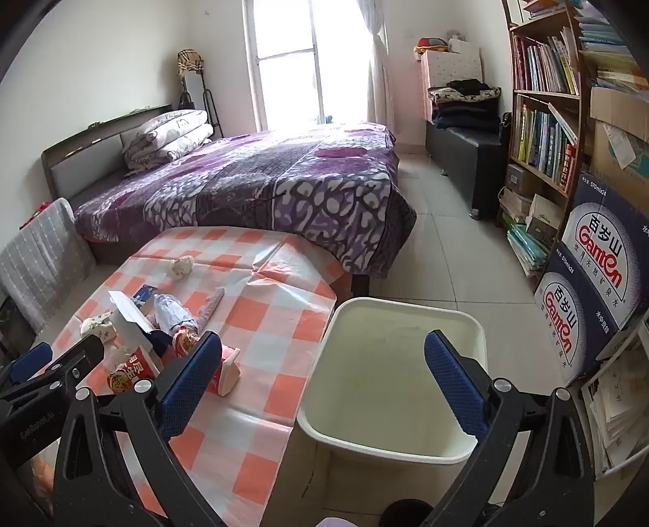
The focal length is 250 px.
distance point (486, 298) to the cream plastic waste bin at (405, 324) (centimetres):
49.8
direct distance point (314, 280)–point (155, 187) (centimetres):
83.7
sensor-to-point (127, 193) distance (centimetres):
92.8
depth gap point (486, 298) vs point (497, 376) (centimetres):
20.7
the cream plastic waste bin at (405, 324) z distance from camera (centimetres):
37.5
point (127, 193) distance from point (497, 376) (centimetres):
162.0
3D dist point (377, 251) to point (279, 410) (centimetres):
42.9
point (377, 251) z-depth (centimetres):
58.6
